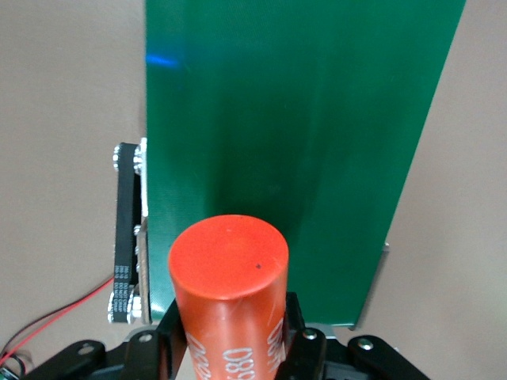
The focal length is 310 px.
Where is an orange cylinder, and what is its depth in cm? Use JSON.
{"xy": [230, 285], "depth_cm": 10.5}
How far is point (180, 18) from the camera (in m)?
0.140
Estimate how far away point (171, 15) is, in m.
0.139
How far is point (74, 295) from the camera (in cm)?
28.2
